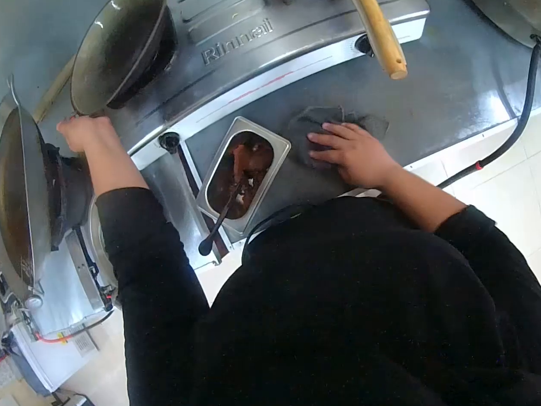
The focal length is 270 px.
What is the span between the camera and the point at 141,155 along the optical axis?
1.699 feet

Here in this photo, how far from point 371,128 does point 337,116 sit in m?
0.068

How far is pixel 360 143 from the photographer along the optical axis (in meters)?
0.420

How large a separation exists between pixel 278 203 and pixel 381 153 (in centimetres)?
20.6

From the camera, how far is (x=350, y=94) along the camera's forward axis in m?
0.471

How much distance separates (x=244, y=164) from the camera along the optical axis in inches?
19.36

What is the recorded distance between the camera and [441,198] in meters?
0.354

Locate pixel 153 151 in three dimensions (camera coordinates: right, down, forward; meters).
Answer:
(-0.262, -0.113, 0.540)

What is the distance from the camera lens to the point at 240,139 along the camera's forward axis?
19.53 inches

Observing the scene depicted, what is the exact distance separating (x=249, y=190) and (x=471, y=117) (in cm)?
49.4

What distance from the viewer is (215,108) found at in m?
0.474

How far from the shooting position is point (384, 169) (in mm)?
389

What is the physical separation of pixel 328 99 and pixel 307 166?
0.456 ft

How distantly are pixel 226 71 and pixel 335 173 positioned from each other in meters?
0.265

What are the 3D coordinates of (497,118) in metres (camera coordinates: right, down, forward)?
(0.473, -0.191, 0.390)

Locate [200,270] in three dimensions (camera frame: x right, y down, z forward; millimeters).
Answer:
(-163, 152, 581)

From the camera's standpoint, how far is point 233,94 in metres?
0.445
